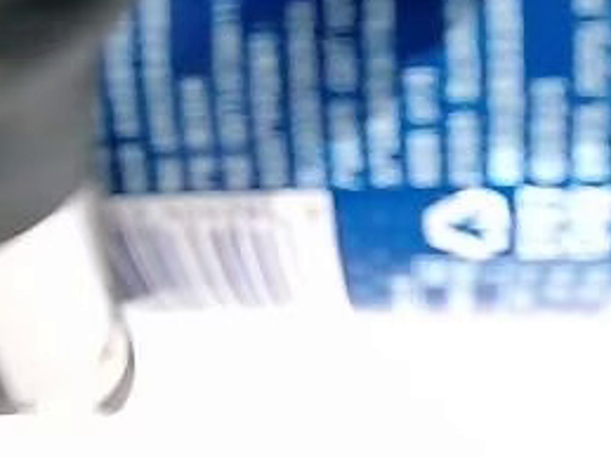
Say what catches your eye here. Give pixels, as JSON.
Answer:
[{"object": "blue label", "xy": [494, 64]}]

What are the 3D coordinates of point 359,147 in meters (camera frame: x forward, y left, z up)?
(0.077, -0.005, 0.008)

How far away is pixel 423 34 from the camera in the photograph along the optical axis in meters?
0.073

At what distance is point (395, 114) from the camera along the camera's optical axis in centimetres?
7.5

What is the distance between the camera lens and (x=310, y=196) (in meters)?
0.079

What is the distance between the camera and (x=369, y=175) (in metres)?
0.078

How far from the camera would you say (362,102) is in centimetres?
7.5

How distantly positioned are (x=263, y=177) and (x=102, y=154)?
0.017 m

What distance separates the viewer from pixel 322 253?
0.083 metres

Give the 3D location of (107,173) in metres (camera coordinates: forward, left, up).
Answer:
(0.078, 0.021, 0.006)

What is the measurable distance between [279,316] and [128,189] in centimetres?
2.5

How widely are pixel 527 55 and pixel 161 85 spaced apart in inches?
1.42

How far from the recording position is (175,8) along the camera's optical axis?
7.4 cm

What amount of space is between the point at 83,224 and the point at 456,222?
0.039 m

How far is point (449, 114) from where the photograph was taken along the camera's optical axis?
0.075 metres
